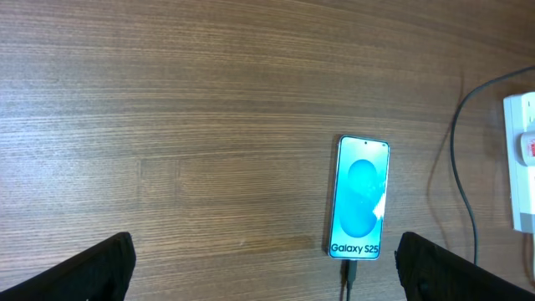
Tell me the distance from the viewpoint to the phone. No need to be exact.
330 mm

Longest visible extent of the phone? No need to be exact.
145 mm

